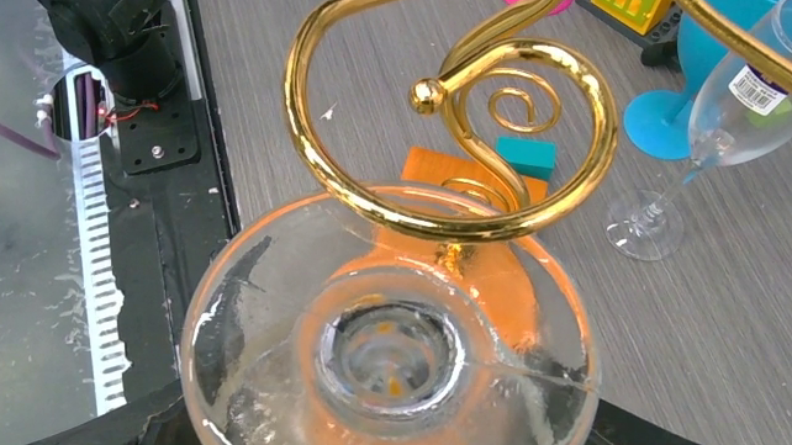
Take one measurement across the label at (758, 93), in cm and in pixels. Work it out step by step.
Real size ≈ 2.5 cm
Opposite edges: (736, 76), (776, 106)
Size in the image = √((776 − 736)² + (106 − 76)²) = 50 px
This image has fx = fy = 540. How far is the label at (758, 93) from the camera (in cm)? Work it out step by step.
Depth = focal length × real size / size in the image = 540 × 2.5 / 50 = 27.0 cm
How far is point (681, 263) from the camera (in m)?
0.439
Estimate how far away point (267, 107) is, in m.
0.505
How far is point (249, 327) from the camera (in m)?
0.081
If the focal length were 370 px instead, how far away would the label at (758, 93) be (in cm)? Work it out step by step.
Depth = focal length × real size / size in the image = 370 × 2.5 / 50 = 18.5 cm
